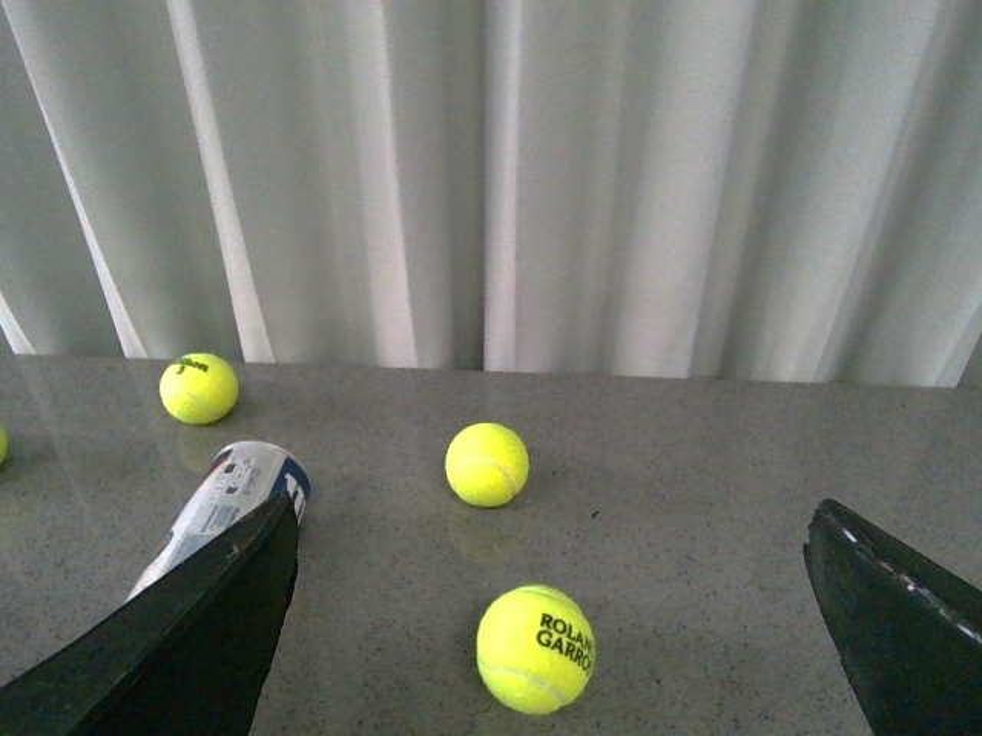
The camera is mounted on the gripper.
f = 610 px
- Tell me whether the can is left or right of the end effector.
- Left.
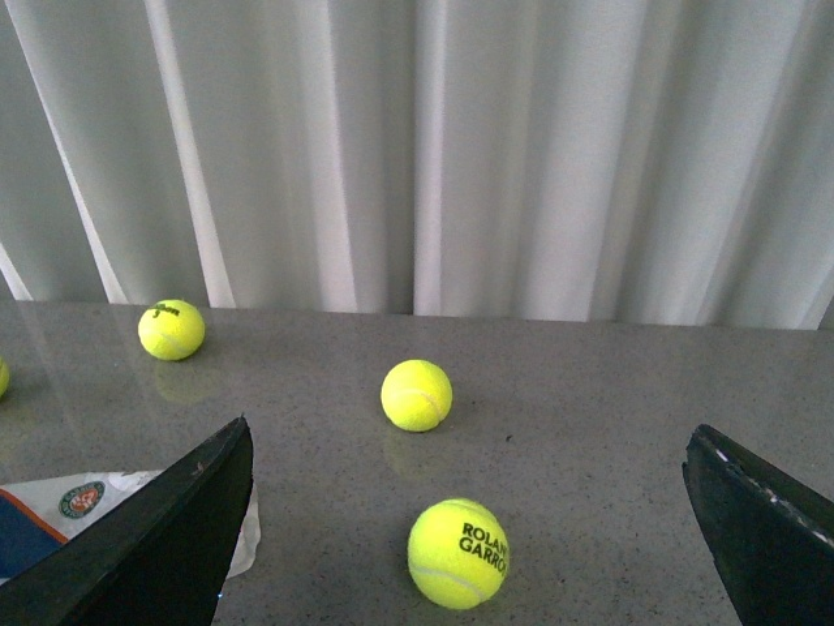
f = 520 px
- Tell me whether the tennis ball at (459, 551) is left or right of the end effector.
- Right.
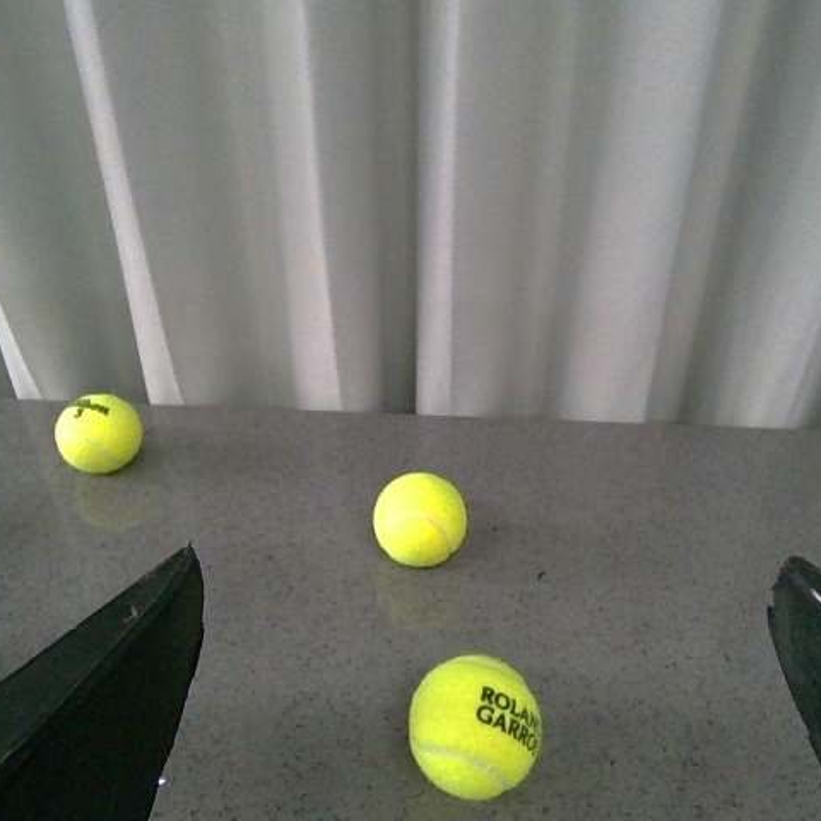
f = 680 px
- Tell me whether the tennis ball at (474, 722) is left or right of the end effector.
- Right.
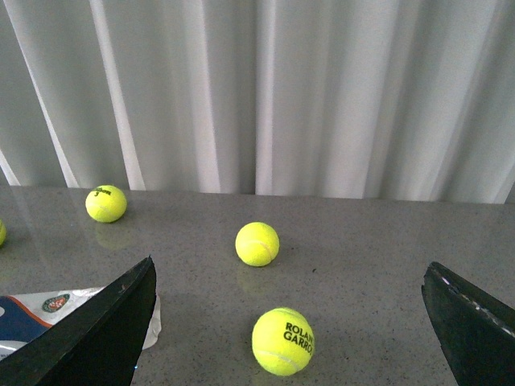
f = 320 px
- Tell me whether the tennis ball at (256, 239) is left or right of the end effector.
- Left.
